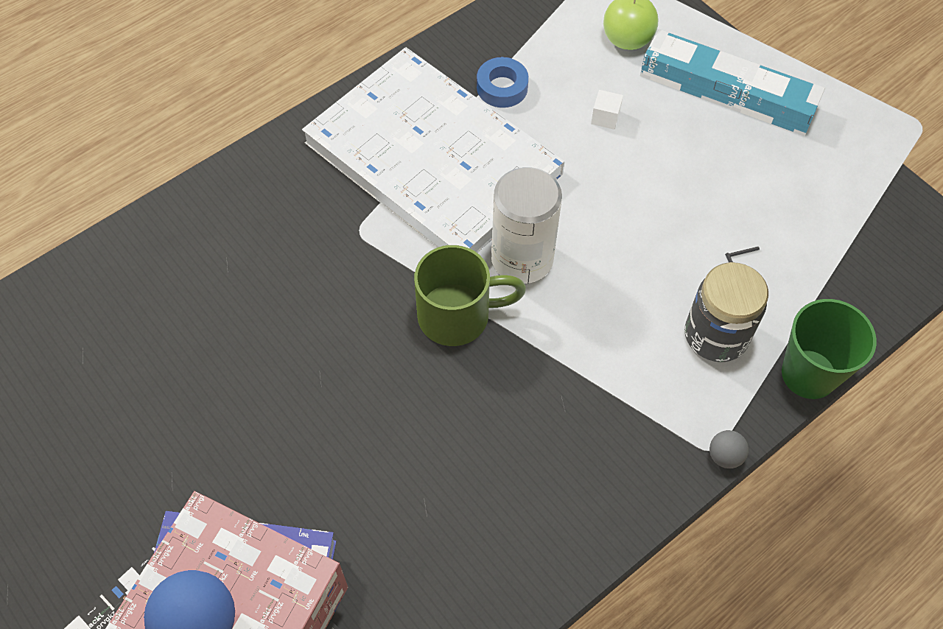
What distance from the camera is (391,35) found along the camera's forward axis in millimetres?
2450

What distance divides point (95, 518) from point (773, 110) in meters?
0.83

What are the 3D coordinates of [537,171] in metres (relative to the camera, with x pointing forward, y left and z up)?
(1.051, -0.064, 0.139)

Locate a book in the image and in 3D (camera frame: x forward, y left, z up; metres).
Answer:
(426, 149), at (1.185, 0.050, 0.181)

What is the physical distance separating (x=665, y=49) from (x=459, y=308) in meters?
0.43

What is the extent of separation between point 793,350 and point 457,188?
38.8cm

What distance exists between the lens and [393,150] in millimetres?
1184

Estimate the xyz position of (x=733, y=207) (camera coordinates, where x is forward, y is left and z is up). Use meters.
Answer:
(1.180, -0.286, 0.117)

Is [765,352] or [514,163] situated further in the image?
[514,163]

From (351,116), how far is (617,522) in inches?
21.04

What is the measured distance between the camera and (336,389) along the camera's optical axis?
1073mm

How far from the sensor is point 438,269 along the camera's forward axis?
109.5 centimetres

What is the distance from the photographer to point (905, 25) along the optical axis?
2473 mm

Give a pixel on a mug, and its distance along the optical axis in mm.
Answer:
(454, 287), 1124 mm

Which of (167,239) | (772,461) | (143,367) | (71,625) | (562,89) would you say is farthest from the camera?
(772,461)

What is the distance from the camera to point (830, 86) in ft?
4.15

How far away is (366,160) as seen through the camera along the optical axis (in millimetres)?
1178

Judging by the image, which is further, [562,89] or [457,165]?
[562,89]

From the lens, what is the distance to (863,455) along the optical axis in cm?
196.3
